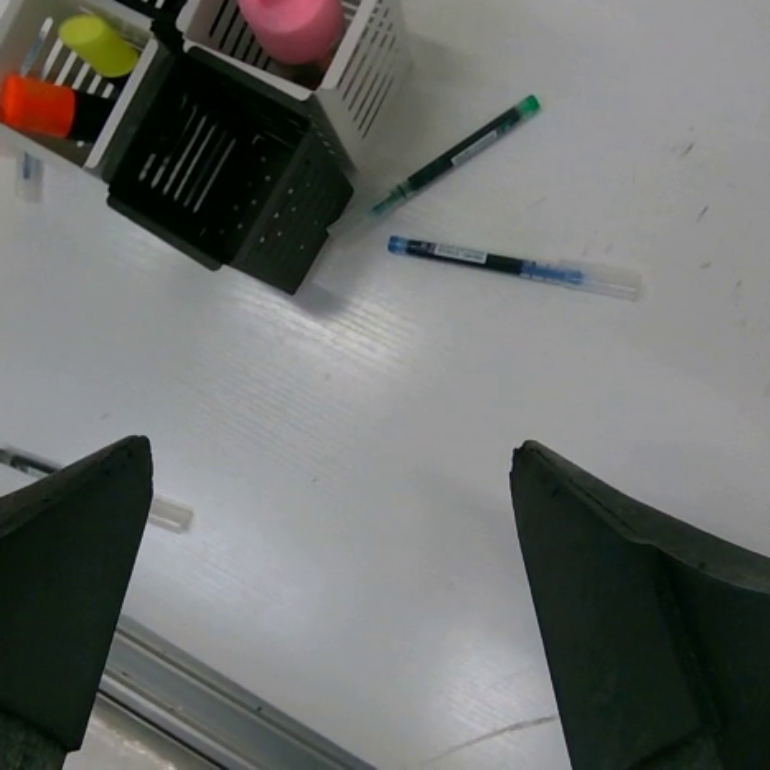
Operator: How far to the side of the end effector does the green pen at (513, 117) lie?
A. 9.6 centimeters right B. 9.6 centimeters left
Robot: A
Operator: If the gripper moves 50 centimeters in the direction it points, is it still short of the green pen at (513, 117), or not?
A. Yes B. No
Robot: B
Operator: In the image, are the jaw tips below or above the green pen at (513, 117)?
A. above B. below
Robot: B
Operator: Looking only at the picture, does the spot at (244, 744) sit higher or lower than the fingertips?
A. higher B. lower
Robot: B
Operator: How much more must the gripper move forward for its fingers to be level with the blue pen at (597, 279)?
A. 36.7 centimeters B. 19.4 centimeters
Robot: B
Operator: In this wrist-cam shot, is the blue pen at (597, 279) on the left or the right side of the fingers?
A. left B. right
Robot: B
